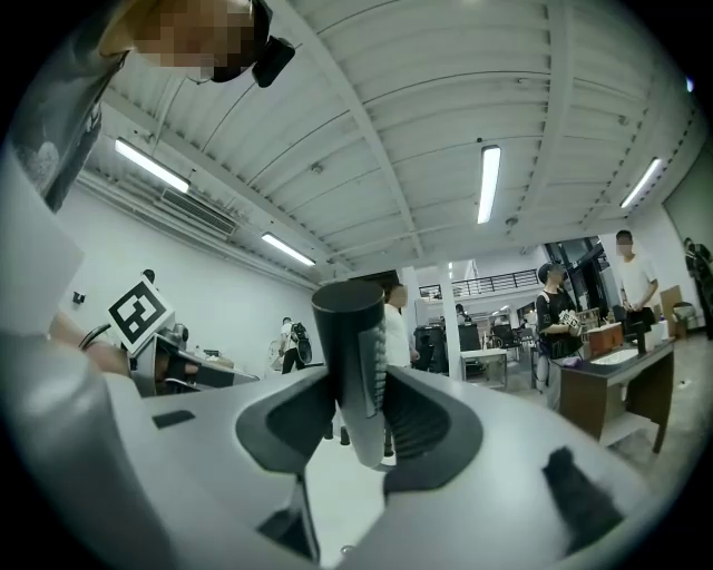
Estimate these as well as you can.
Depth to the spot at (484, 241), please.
293.0cm
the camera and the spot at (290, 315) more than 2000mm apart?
Yes
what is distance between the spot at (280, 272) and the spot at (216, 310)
157.5cm
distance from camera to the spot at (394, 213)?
246.1cm
